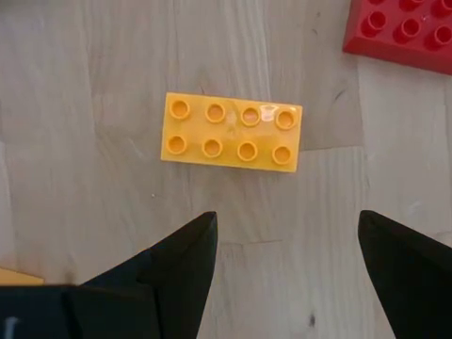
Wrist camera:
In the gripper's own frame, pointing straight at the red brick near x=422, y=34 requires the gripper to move up.
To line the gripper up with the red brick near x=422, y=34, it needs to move 3 inches right.
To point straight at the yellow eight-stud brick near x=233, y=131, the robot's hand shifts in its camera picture up.
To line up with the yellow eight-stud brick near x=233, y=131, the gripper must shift left.
